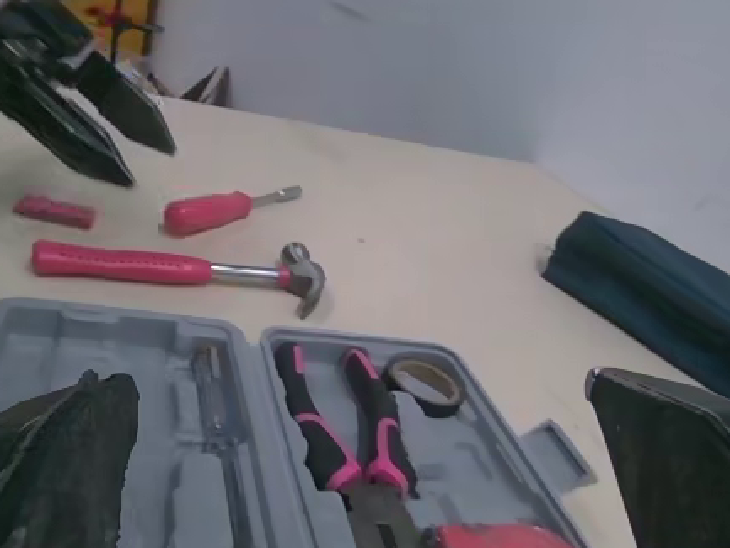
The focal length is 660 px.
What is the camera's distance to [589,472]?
296mm

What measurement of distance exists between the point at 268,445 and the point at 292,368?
0.06 m

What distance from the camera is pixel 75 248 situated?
357mm

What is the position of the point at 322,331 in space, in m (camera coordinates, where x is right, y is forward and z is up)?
(-0.023, 0.352, -0.031)

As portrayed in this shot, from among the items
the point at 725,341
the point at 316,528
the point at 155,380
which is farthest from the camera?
the point at 725,341

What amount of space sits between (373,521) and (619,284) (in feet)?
1.35

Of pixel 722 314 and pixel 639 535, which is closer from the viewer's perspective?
pixel 639 535

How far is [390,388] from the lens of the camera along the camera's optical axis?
338 mm

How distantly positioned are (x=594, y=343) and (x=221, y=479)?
36.2 cm

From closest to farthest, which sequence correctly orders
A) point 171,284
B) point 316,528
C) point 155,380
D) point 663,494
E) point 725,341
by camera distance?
point 663,494
point 316,528
point 155,380
point 171,284
point 725,341

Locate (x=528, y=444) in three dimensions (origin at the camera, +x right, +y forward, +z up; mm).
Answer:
(78, 317, -82)

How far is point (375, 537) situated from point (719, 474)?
183mm

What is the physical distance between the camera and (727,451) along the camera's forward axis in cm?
6.9

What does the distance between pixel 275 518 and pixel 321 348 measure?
0.436ft

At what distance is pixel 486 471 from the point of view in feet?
0.98

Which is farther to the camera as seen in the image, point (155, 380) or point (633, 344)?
point (633, 344)

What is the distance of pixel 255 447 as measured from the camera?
0.25 metres

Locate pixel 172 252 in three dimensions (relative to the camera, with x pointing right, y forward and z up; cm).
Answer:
(-12.3, 41.8, 1.4)

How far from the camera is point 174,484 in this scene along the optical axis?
22.8 cm

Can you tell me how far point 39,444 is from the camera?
6.6 cm

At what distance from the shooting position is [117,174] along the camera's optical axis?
1.186ft

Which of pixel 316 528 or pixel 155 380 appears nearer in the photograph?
pixel 316 528

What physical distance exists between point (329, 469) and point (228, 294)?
0.17 m
